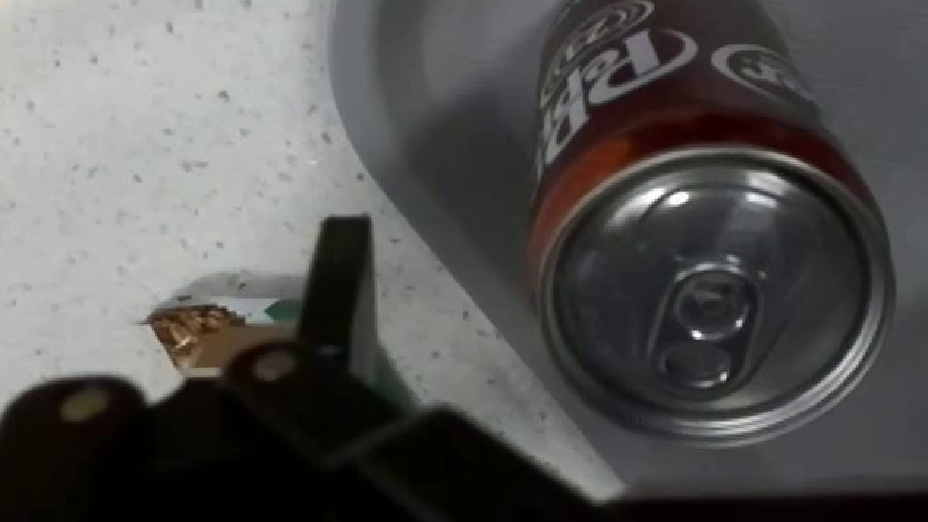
Give me the width of the Dr Pepper can, please. No need to be exact.
2 inches

How far from the camera would you say the Dr Pepper can is?
A) 6 inches B) 9 inches
A

